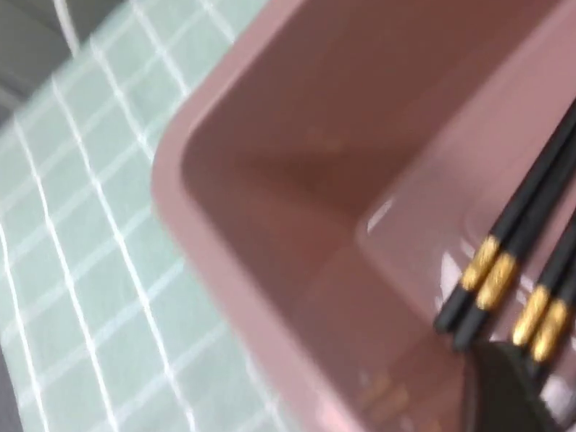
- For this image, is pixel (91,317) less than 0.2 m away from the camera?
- no
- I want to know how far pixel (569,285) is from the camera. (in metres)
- 0.214 m
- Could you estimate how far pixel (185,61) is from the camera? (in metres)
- 0.379 m
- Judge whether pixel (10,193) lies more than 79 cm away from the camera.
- no
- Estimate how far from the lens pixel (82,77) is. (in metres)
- 0.435 m
